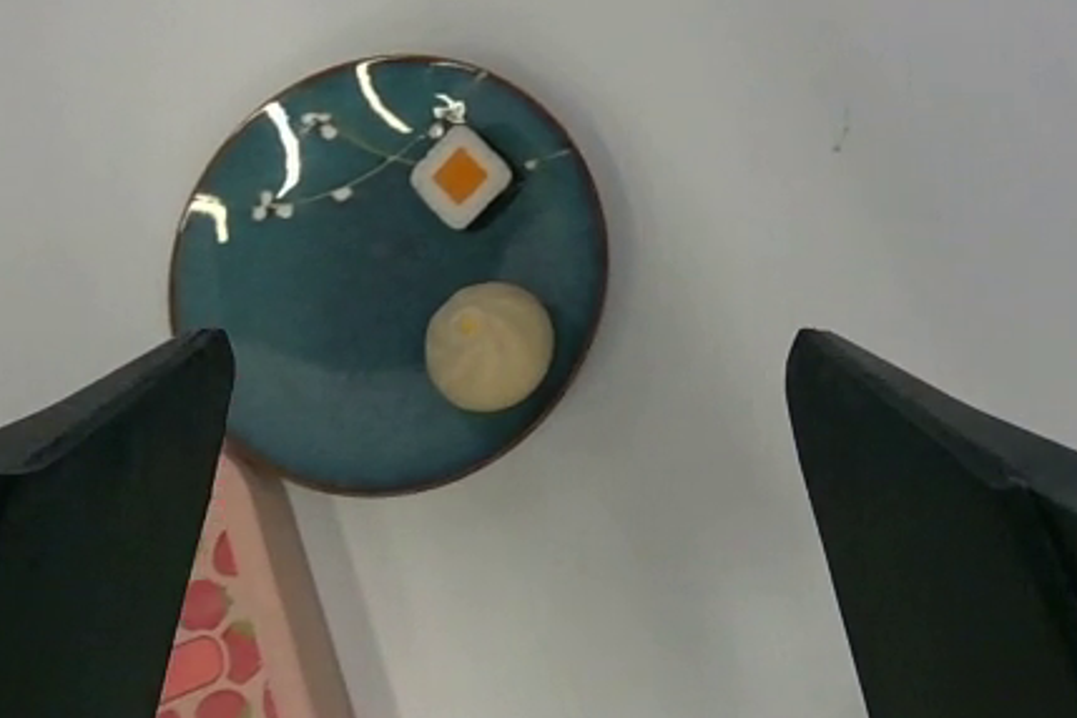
Query: Width across the round beige bun, please.
Result: 5.7 cm
Query: Could you estimate how far the round beige bun is from the camera?
Result: 42.2 cm
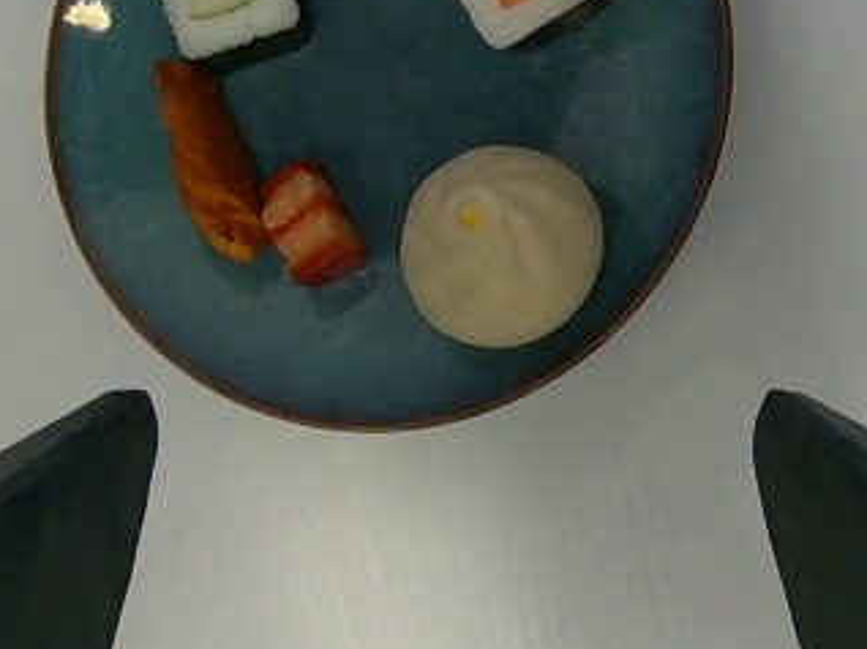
Query: Width across the food, please.
Result: 5.7 cm
Query: Could you estimate how far the food is from the camera?
Result: 28.7 cm
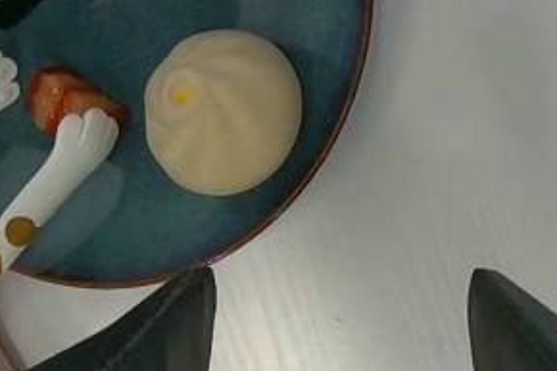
Query: Width across the beige bun, please.
Result: 5.4 cm
Query: Could you estimate how far the beige bun is from the camera?
Result: 24.6 cm
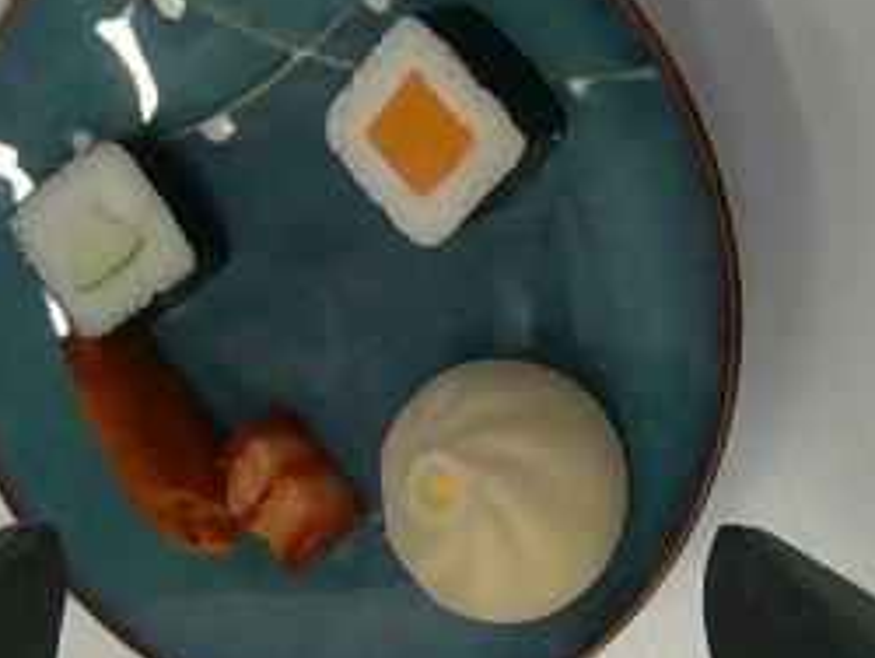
Query: Could you estimate how far the round beige bun is from the camera?
Result: 28.9 cm
